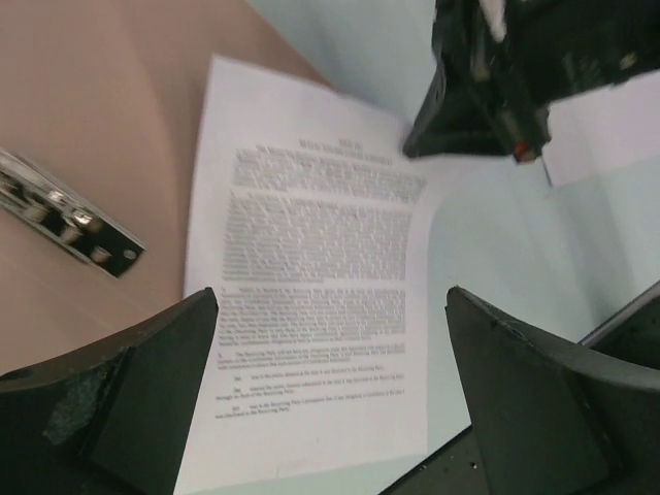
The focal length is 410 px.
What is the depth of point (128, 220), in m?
0.282
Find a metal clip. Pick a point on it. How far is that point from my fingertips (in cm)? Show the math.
Where the fingertips would meet: at (325, 293), depth ≈ 14.9 cm
Metal clip: at (33, 195), depth ≈ 26.1 cm
Forward = object depth - fingertip depth = 26.1 - 14.9 = 11.2 cm
Right of the fingertips ≈ -18.7 cm
Down from the fingertips ≈ -4.8 cm
Straight-line distance = √(forward² + right² + down²) = √(11.2² + (-18.7)² + (-4.8)²) = 22.3 cm
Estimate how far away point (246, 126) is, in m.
0.321
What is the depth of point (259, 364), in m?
0.306
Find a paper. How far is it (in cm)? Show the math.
Pixel: (312, 213)
Opposite edges: (187, 273), (426, 313)
Apparent size = √((426 - 187)² + (313 - 273)²) = 242 px
Physical size ≈ 20.5 cm
Distance from the camera = focal length · physical size / apparent size = 410 · 20.5 / 242 = 34.7 cm
